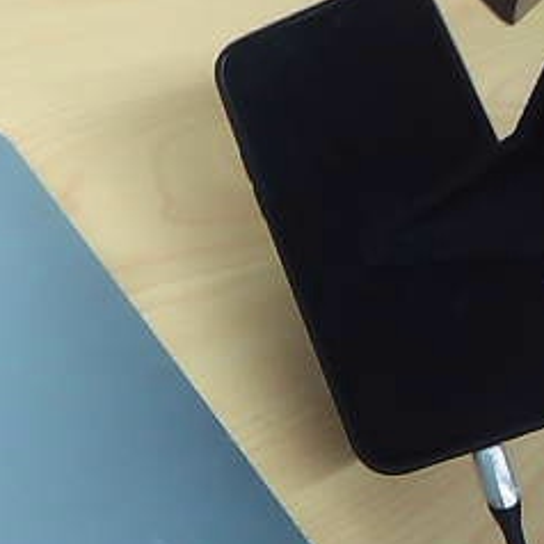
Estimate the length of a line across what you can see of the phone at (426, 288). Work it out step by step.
Actual size ≈ 16.3 cm
Edges: (314, 7), (489, 444)
Apparent size = √((489 - 314)² + (444 - 7)²) = 471 px
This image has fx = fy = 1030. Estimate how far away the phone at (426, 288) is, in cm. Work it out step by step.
Distance = focal length × actual size / apparent size = 1030 × 16.3 / 471 = 35.6 cm
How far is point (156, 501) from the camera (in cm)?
31.1
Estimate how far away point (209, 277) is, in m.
0.41
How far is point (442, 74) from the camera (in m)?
0.35
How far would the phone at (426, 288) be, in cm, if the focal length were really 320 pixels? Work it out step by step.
Distance = focal length × actual size / apparent size = 320 × 16.3 / 471 = 11.1 cm
